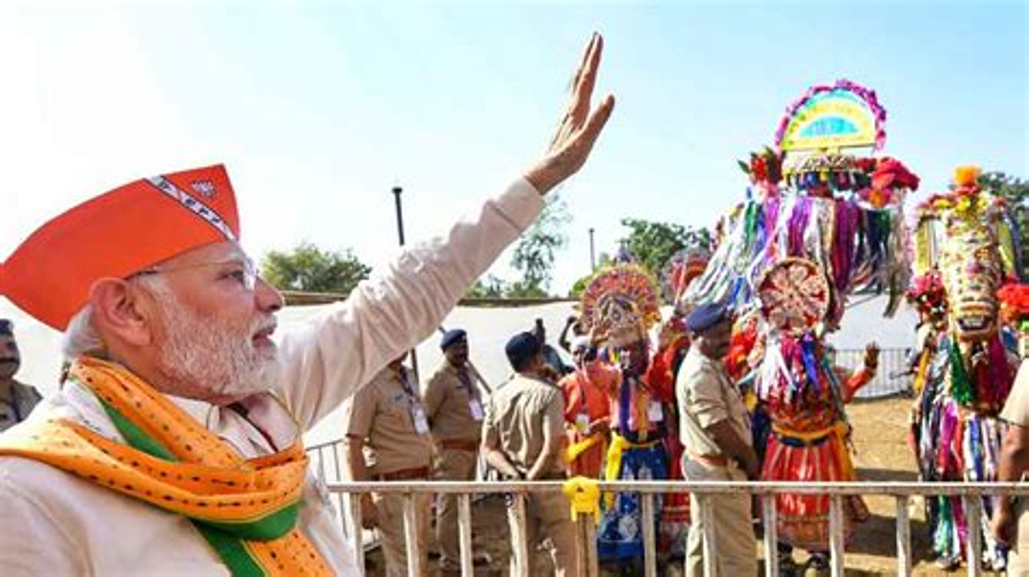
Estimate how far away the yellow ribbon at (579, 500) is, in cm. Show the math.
Edges: (576, 476), (576, 518)
Real size ≈ 17.1 cm
Size in the image = 518 - 476 = 42 px
Focal length ≈ 830 px
Depth = focal length * real size / size in the image = 830 * 17.1 / 42 = 337.9 cm
